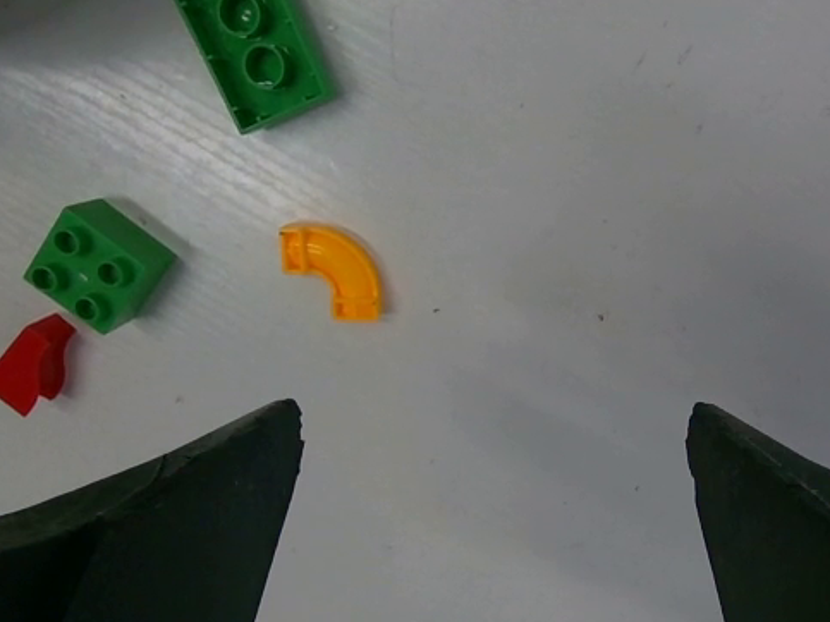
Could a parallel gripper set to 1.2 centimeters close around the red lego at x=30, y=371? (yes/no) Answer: no
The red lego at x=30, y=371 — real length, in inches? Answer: My estimate is 1.4 inches.
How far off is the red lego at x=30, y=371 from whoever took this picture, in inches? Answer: It's about 9.4 inches away.
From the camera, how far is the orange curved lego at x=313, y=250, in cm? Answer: Somewhere near 23.0 centimeters.
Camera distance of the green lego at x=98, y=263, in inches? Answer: Its depth is about 8.5 inches.
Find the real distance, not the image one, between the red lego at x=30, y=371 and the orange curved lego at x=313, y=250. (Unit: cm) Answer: Estimated: 11.3 centimeters.
